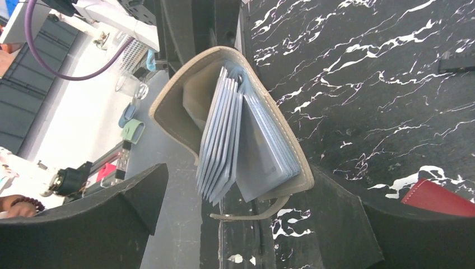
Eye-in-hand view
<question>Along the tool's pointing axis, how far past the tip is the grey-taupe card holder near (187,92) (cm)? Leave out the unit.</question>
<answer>3.2</answer>
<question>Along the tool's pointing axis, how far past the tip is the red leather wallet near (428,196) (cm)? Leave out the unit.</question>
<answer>1.6</answer>
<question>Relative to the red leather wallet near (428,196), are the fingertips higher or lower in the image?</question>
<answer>Higher</answer>
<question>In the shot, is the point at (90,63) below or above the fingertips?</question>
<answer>Above</answer>
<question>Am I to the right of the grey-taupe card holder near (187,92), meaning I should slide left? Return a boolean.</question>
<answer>True</answer>
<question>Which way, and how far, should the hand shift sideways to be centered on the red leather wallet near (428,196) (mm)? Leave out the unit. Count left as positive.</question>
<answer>-177</answer>
